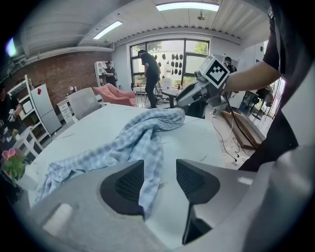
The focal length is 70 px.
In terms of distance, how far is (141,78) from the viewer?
330.0 centimetres

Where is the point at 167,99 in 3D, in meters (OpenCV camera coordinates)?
(0.326, -0.930, 2.837)

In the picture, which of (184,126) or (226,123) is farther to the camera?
(226,123)

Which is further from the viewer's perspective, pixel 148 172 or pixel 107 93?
pixel 107 93

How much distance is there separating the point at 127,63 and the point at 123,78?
76.8 centimetres

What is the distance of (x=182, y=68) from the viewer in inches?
102.08

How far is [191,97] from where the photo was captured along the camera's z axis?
0.22 m

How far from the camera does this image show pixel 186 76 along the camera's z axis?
2.71 m

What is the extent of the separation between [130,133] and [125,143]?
0.101 feet

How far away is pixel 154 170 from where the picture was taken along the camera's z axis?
0.14 meters

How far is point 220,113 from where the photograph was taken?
81.74 inches

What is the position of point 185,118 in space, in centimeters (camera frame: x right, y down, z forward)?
(12.8, -2.1, 34.1)

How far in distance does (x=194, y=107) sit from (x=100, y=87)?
1665mm

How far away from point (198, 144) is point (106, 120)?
0.41 m

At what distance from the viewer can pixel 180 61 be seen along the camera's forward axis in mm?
2451

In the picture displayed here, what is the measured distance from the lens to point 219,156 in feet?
0.56

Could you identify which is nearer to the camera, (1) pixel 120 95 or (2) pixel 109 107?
(2) pixel 109 107
